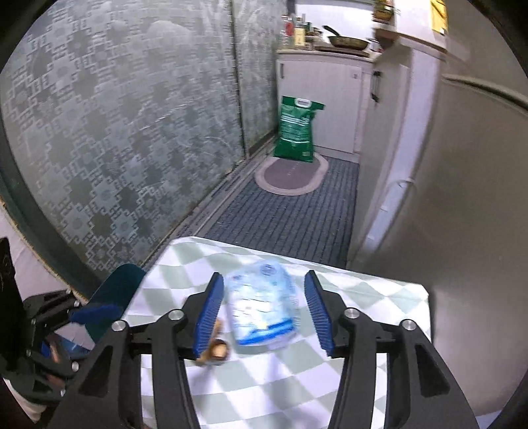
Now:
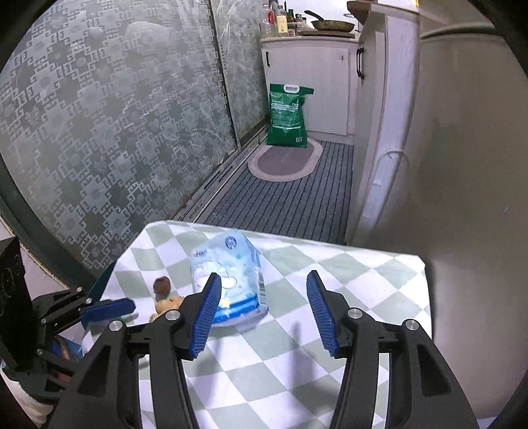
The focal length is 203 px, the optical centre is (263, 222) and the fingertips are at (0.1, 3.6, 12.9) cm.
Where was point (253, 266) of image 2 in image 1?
[288, 292]
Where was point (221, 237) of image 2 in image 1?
[258, 264]
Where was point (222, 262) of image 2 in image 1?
[258, 287]
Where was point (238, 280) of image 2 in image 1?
[274, 304]
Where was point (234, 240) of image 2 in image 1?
[272, 268]
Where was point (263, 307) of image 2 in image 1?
[297, 329]
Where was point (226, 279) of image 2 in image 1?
[262, 303]
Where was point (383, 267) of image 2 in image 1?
[394, 295]
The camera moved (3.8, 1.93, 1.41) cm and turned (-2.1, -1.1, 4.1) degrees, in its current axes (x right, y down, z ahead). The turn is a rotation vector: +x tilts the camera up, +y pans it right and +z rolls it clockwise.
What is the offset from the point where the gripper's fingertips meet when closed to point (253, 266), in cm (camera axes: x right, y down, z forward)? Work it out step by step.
Match in image 1: (288, 292)
Lens distortion: small
With the camera's turn undone = (288, 292) rotated by (2.1, 1.1, -4.1) degrees = (296, 282)
Disparity in x = 296 - 253 = 43 px
Pixels from centre = 296 - 263 = 33 px
Depth = (focal length · move right - pixels from centre · move ahead) / disparity = (203 · 3.8 - 33 · 1.41) / 43 = (771.4 - 46.53) / 43 = 724.87 / 43 = 16.9 cm
Right of the camera = (x - centre x) · depth / focal length = (253 - 263) · 16.9 / 203 = -0.8 cm
Down from the camera = (y - centre y) · depth / focal length = (266 - 222) · 16.9 / 203 = 3.7 cm
Offset = (right, down, depth) - fingertips = (-0.8, 3.7, 16.9) - (0.1, 3.6, 12.9) = (-0.9, 0.1, 4.0) cm
Between the fingers? no
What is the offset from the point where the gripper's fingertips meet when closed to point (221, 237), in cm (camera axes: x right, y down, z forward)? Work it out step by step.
Match in image 1: (258, 264)
Lens distortion: small
With the camera's turn undone = (258, 264) rotated by (2.1, 1.1, -4.1) degrees = (265, 256)
Disparity in x = 265 - 221 = 44 px
Pixels from centre = 265 - 263 = 2 px
Depth = (focal length · move right - pixels from centre · move ahead) / disparity = (203 · 3.8 - 2 · 1.41) / 44 = (771.4 - 2.82) / 44 = 768.58 / 44 = 17.5 cm
Right of the camera = (x - centre x) · depth / focal length = (221 - 263) · 17.5 / 203 = -3.6 cm
Down from the camera = (y - centre y) · depth / focal length = (237 - 222) · 17.5 / 203 = 1.3 cm
Offset = (right, down, depth) - fingertips = (-3.6, 1.3, 17.5) - (0.1, 3.6, 12.9) = (-3.7, -2.3, 4.6) cm
Between the fingers? no
